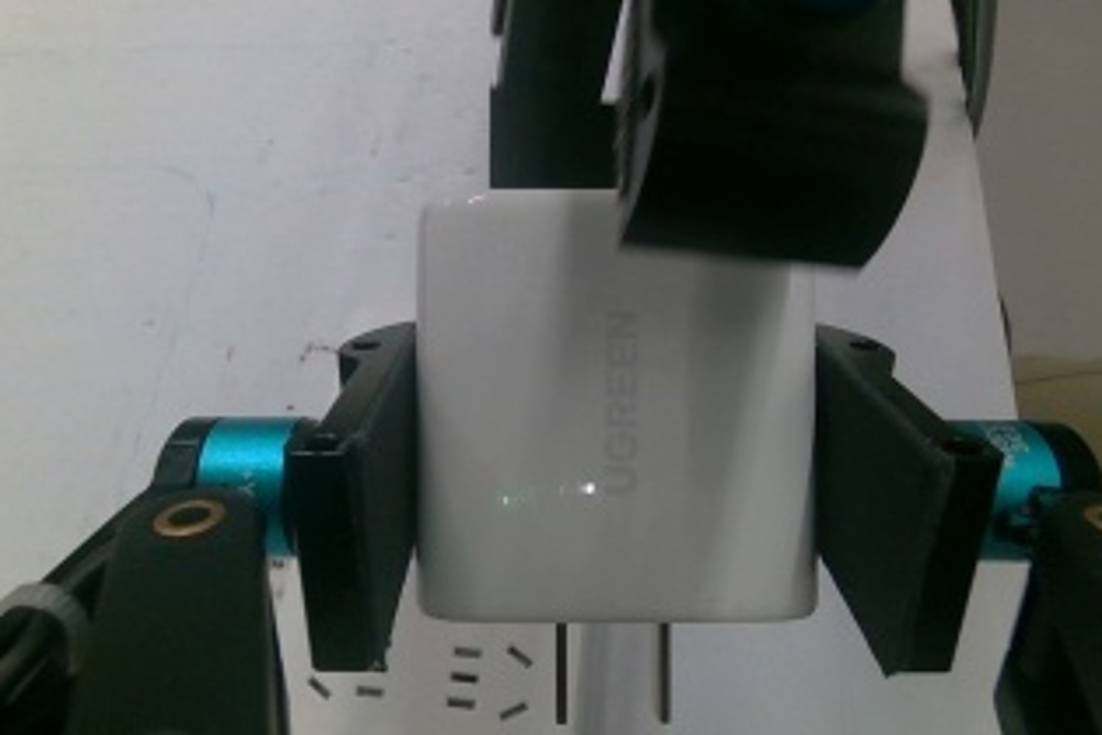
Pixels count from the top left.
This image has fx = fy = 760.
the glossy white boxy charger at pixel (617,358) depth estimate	9.3 cm
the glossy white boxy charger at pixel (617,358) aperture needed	4.8 cm
